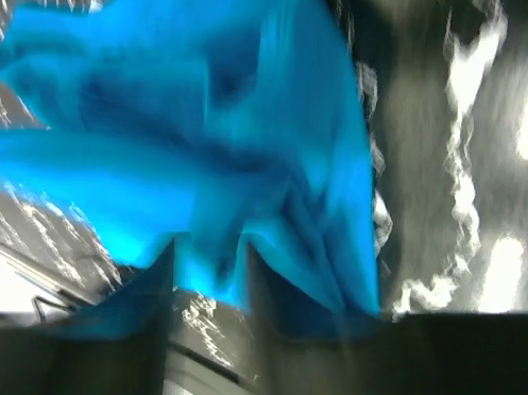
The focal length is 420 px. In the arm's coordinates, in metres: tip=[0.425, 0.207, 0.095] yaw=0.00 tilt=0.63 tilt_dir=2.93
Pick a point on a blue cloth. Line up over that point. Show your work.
Blue cloth: at (197, 102)
Where the gripper would land: (284, 159)
Offset right in the picture ≈ -0.052 m
Offset up in the picture ≈ 0.009 m
Picture right, in the arm's axes = (cos(yaw), sin(yaw)) = (cos(0.00), sin(0.00)) = (1.000, 0.000)
Picture up, in the arm's axes = (-sin(yaw), cos(yaw)) = (0.000, 1.000)
Move = offset right × picture right + offset up × picture up = -0.052 × (1.000, 0.000) + 0.009 × (0.000, 1.000) = (-0.052, 0.009) m
Goal = tip + move = (0.425, 0.207) + (-0.052, 0.009) = (0.373, 0.216) m
Distance to move = √((-0.052)² + 0.009²) = 0.053 m
Already lined up (within 0.02 m)? 0.053 ≥ 0.02, so no
